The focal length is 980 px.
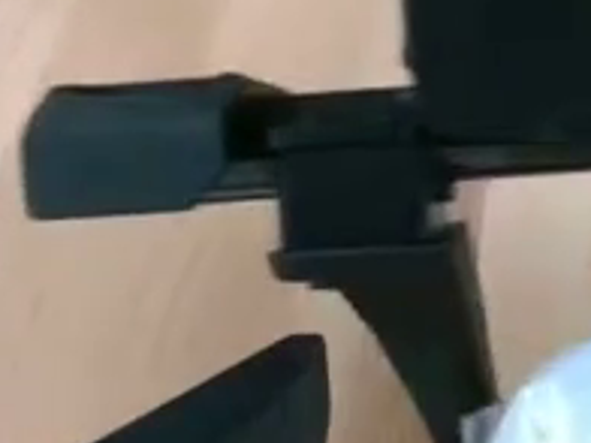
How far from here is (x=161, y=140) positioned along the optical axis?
15.1 centimetres

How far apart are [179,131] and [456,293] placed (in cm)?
4.8

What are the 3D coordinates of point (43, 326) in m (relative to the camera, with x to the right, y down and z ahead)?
(-0.062, 0.027, 0.271)

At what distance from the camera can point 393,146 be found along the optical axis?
0.486 feet

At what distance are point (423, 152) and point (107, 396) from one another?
0.138m

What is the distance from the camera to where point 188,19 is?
1.060 ft

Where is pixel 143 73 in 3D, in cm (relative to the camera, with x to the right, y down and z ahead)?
(-4.4, -4.5, 31.3)

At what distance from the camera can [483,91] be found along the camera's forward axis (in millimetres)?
121

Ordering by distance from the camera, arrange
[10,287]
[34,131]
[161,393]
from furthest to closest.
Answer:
[10,287]
[161,393]
[34,131]

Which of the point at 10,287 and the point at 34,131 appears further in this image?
the point at 10,287

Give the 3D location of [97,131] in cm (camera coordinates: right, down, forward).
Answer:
(-2.8, -1.3, 15.4)

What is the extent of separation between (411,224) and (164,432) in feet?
0.239

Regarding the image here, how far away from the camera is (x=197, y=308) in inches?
10.51

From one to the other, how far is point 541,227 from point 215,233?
0.293 feet

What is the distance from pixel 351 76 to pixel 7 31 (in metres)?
0.108

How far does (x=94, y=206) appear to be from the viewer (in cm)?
15.6

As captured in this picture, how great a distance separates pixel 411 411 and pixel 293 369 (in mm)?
151

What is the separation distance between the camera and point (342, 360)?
253mm

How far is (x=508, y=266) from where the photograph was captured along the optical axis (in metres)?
0.260

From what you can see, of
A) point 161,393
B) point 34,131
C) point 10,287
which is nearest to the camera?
point 34,131

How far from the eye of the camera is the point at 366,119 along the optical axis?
0.150m

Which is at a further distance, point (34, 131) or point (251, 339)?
point (251, 339)
